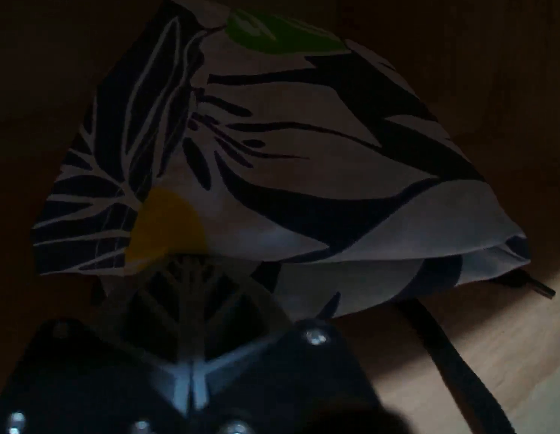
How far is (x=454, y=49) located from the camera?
9.92 inches

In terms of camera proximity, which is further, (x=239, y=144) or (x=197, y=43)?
(x=197, y=43)

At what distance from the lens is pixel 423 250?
113 mm

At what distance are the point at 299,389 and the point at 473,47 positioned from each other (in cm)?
25.4

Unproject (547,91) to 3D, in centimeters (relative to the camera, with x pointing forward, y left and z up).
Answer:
(20.5, -15.7, 6.7)

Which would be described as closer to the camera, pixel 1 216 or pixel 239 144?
pixel 239 144

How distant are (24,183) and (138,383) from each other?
20.0 centimetres

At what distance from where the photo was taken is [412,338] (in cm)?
14.0

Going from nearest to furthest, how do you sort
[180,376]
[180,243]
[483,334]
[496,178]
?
[180,376] < [180,243] < [483,334] < [496,178]

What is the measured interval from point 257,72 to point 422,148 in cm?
7.2

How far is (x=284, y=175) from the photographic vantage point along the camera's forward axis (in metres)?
0.119

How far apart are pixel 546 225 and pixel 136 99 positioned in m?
0.203

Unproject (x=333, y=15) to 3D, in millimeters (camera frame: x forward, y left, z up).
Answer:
(349, -60, 198)

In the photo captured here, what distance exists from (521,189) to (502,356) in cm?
11.1

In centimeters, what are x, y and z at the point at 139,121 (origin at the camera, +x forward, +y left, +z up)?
(13.4, 5.4, 3.6)

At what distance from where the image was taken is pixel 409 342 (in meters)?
0.139

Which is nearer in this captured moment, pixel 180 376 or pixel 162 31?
pixel 180 376

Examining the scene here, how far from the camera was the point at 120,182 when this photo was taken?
12.4 cm

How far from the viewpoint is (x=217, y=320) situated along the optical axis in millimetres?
87

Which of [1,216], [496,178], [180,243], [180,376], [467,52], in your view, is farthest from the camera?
[467,52]

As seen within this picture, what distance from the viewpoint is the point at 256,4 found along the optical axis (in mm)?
312

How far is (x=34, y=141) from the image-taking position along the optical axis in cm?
24.4

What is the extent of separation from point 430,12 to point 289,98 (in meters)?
0.187
